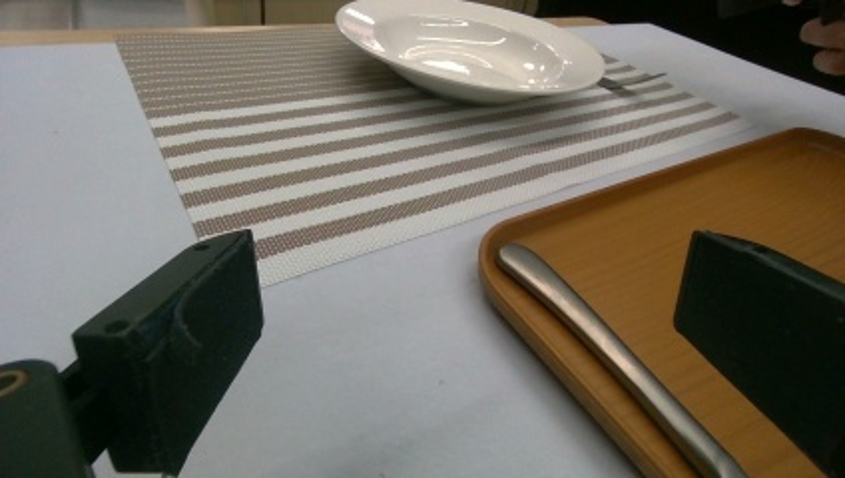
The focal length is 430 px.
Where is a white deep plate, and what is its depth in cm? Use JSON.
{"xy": [479, 54], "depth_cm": 39.2}
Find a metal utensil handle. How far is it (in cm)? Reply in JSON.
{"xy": [521, 263], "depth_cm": 18.6}
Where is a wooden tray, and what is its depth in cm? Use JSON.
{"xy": [758, 194], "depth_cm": 27.9}
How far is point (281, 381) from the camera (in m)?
0.142
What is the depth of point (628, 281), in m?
0.199
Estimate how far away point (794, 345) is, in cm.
7.1
